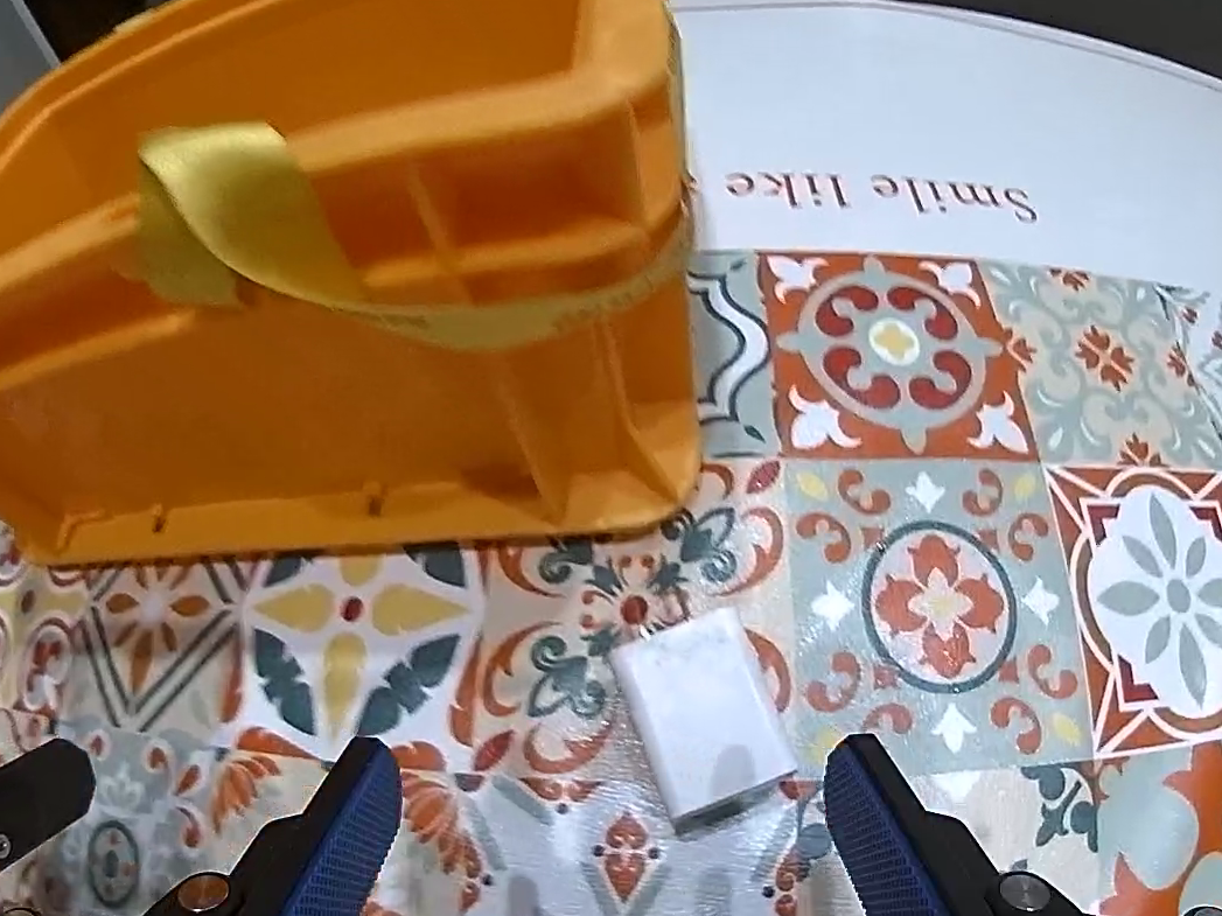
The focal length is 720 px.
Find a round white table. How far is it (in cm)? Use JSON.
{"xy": [951, 98], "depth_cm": 30.7}
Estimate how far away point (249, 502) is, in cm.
22.7
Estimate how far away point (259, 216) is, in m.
0.094
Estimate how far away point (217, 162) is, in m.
0.086
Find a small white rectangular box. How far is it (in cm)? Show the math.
Position in the image: (705, 727)
Edge pixels: (670, 627), (736, 797)
Span in the image = √((736 - 670)² + (797 - 627)²) = 182 px
Physical span ≈ 4.6 cm
Distance from the camera = focal length · physical span / span in the image = 720 · 4.6 / 182 = 18.2 cm
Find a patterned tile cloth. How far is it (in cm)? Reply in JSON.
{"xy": [1160, 575], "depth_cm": 19.1}
